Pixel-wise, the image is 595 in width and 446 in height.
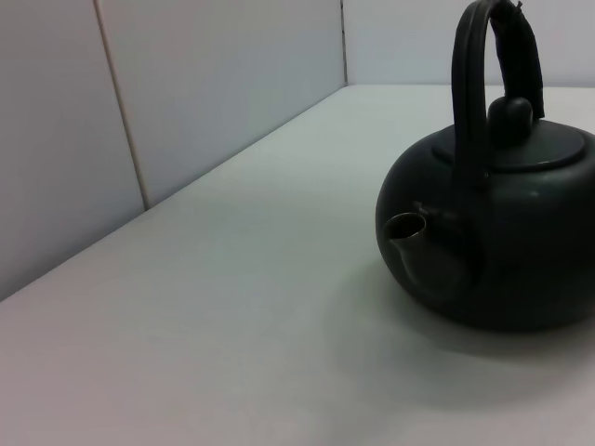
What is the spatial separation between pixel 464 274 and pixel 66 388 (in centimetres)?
20.4

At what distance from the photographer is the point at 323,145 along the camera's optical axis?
57.2 centimetres

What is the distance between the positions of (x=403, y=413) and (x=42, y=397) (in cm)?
17.8

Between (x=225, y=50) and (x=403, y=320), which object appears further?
(x=225, y=50)

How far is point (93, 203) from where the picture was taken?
0.434m

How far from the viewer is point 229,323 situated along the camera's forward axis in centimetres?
32.3

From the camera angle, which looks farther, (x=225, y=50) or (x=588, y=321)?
(x=225, y=50)

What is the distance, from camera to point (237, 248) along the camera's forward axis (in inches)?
15.84

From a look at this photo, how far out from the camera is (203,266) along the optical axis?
385 millimetres

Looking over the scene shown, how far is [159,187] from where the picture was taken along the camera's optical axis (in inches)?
19.41

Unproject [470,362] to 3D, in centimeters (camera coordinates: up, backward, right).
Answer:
(-6.6, -27.4, 8.6)

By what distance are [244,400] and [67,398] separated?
0.091m

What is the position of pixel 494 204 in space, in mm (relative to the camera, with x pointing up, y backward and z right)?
(9, -251, 89)

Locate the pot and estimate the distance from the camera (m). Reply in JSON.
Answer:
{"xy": [493, 232], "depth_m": 0.250}

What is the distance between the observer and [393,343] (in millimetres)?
292

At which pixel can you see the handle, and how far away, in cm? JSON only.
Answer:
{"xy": [475, 129], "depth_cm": 25.0}

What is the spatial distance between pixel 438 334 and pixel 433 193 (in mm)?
78

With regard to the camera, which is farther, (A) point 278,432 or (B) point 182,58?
(B) point 182,58

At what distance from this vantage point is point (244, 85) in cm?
57.1
